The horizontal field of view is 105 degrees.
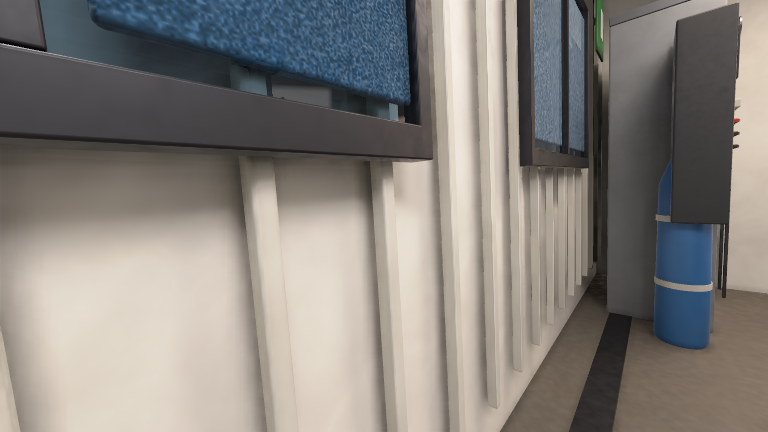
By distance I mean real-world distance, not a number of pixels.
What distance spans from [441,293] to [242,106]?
82.8 cm

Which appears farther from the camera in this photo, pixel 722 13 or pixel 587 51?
pixel 587 51

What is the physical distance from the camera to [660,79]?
2.178 metres

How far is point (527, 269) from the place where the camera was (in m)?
1.677

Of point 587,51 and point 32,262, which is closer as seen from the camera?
point 32,262

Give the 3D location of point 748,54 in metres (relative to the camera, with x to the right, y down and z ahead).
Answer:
(3.300, -1.462, 2.680)

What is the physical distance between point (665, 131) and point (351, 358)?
109.89 inches

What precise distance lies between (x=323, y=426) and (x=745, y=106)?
14.080 ft

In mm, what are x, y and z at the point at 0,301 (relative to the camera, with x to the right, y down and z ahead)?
(-425, 95, 328)

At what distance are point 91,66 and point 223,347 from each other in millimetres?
423

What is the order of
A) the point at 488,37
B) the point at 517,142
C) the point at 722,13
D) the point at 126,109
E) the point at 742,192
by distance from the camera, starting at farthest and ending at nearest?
the point at 742,192, the point at 722,13, the point at 517,142, the point at 488,37, the point at 126,109

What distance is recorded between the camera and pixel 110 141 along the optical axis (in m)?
0.304

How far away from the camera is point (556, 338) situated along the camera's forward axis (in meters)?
2.203

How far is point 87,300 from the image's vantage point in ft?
1.240

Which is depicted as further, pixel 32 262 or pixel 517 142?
pixel 517 142

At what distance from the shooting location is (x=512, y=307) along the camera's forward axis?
1438 mm

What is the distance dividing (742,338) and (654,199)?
108.4cm

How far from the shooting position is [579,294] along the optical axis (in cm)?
285.1

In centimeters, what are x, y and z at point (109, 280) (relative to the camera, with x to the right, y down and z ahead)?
(-36.4, 8.6, 39.3)

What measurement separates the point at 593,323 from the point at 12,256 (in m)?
3.063

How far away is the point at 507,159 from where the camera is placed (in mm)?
1425

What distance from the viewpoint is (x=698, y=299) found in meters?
1.924

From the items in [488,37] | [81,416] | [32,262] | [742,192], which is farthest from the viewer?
[742,192]
